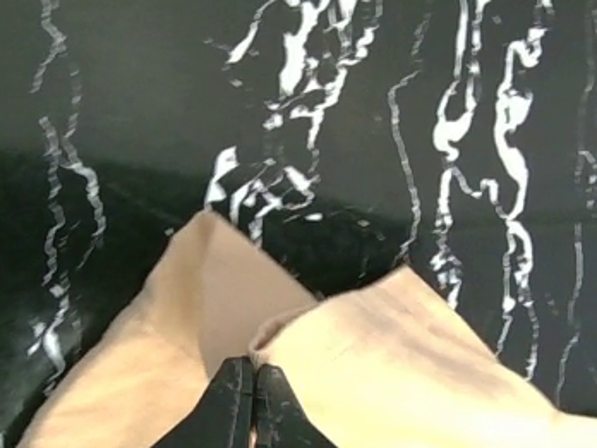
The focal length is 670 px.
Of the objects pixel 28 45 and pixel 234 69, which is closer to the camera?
pixel 28 45

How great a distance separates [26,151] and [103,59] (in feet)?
0.138

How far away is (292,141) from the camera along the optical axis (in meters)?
0.272

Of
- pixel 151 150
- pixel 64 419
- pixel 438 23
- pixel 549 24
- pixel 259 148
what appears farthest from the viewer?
pixel 549 24

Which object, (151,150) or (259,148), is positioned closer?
(151,150)

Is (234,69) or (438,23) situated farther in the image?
(438,23)

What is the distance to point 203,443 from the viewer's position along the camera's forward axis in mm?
92

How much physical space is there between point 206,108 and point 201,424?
0.170 meters

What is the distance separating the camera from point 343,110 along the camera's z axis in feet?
0.940

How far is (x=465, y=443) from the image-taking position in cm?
31.3

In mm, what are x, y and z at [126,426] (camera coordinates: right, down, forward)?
(-60, 70, 224)

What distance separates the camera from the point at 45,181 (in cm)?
21.9

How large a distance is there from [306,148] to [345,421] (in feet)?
0.368

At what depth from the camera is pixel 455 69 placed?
32.3 centimetres

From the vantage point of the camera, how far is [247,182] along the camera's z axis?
0.855 feet

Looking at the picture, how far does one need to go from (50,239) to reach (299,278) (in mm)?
100

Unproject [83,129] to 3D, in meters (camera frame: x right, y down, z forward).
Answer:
(-0.073, -0.032, 0.227)

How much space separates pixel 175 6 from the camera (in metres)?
0.247

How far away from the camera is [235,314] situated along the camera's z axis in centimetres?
23.3

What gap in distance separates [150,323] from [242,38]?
11.4 cm

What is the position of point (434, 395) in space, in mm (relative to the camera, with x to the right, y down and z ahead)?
(59, 75, 289)

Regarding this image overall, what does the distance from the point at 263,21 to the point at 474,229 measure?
140 millimetres

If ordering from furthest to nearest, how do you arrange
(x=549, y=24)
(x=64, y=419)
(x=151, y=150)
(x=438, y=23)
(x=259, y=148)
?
(x=549, y=24)
(x=438, y=23)
(x=259, y=148)
(x=151, y=150)
(x=64, y=419)
